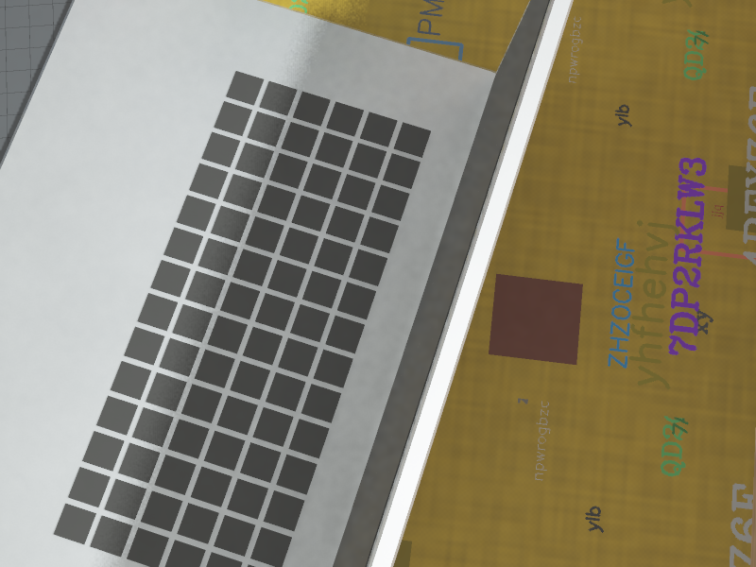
**Question:** Camera distance of the spot at pixel (90, 206)? In millimetres, please.
**Answer:** 749

**Question:** How far away from the viewer does the laptop at (242, 279) sit? In millimetres, please.
**Answer:** 738

**Question:** Straight-line distance, the laptop at (242, 279) to the spot at pixel (343, 26)? In millimetres, please.
**Answer:** 155

**Question:** Checking: how far is the spot at pixel (697, 462) from the spot at pixel (391, 378)? In millimetres, please.
**Answer:** 162

**Question:** I want to know how far the spot at pixel (374, 210) is from the camera. In millimetres, please.
**Answer:** 751

**Question:** Could you work out the distance between the spot at pixel (23, 417) and the spot at pixel (81, 426)? In millimetres, please.
**Answer:** 30

